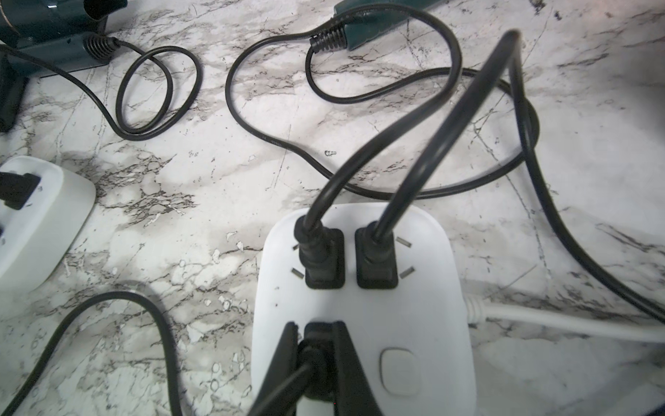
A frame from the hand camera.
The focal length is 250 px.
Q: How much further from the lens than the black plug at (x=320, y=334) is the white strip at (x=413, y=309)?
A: 0.8 inches
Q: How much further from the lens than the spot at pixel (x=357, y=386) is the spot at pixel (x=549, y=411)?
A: 2.0 inches
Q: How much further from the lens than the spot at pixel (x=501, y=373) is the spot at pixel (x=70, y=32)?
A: 6.0 inches
